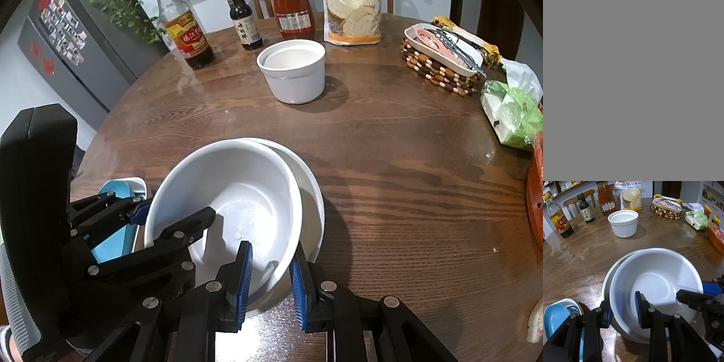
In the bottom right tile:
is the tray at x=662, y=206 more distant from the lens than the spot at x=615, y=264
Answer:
Yes.
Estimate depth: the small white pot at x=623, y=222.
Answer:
18.3 centimeters.
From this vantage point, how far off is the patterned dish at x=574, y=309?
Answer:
13.6 centimeters.
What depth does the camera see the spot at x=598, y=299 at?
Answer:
15.9 centimeters.
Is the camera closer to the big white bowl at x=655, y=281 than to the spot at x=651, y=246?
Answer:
Yes.
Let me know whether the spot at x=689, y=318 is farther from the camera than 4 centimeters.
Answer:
Yes.
